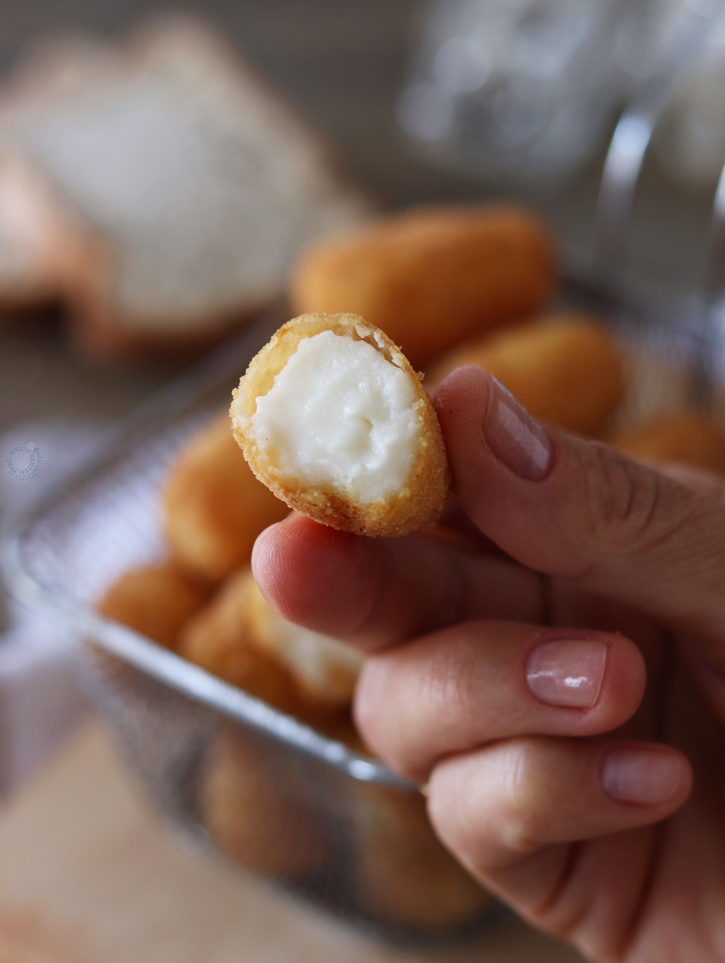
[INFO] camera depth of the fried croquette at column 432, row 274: 25.5 centimetres.
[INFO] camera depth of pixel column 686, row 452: 24.5 centimetres.
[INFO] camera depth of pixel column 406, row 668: 16.2 centimetres.
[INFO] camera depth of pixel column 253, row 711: 18.4 centimetres.
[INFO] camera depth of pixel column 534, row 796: 15.0 centimetres.
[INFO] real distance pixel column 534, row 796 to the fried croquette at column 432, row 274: 12.7 centimetres.
